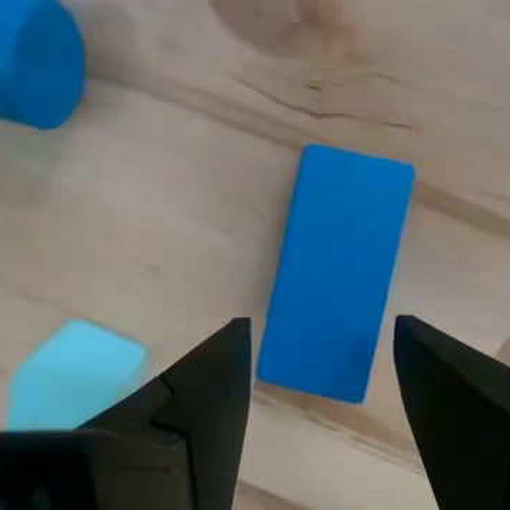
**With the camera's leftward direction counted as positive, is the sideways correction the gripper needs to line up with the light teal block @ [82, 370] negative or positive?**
Positive

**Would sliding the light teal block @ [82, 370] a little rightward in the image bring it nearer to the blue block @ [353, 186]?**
Yes

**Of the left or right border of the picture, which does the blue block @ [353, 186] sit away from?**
Left

